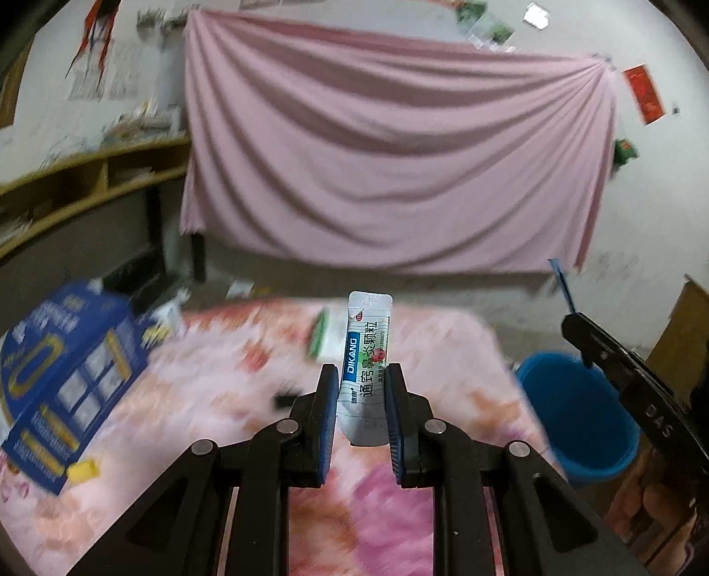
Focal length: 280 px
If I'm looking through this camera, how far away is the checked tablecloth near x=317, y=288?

No checked tablecloth in view, so I can't say.

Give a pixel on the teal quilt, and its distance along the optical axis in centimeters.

This photo doesn't show any teal quilt.

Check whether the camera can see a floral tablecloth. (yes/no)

yes

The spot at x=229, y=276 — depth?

130.9 centimeters

